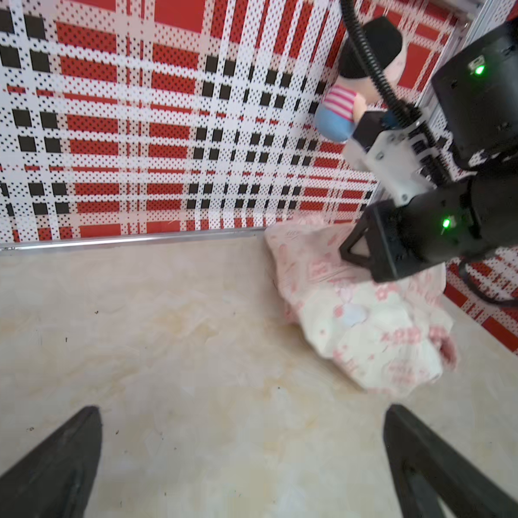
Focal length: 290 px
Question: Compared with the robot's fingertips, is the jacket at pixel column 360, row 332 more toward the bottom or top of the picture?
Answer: The jacket at pixel column 360, row 332 is nearer the top of the picture than the robot's fingertips.

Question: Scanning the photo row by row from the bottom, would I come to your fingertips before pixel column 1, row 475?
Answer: No.

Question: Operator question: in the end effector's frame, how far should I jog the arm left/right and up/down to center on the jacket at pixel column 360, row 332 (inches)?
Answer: Move the gripper 5.5 inches to the right and 5.4 inches down.

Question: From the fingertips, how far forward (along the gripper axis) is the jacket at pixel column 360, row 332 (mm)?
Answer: Around 199 millimeters forward.

